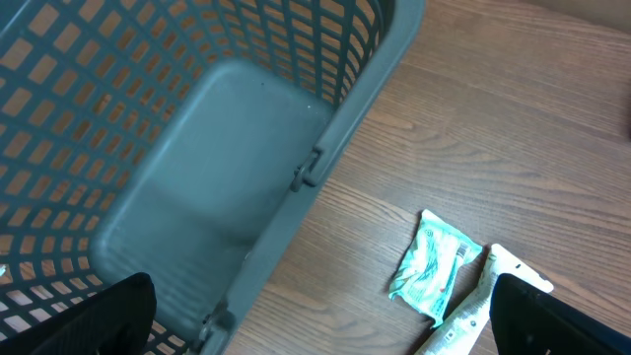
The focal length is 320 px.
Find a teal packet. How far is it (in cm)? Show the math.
Location: (441, 249)
Edges: (411, 305), (454, 228)
Size in the image = √((454 - 411)² + (305 - 228)²) = 88 px
True size ≈ 11.5 cm
Depth = focal length · true size / size in the image = 320 · 11.5 / 88 = 41.8 cm
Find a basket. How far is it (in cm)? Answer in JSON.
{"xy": [184, 105], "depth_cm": 46.7}
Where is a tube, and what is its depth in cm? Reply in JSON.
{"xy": [455, 336], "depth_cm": 37.3}
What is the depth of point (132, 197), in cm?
45.8
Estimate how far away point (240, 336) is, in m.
0.431
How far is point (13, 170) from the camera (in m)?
0.305
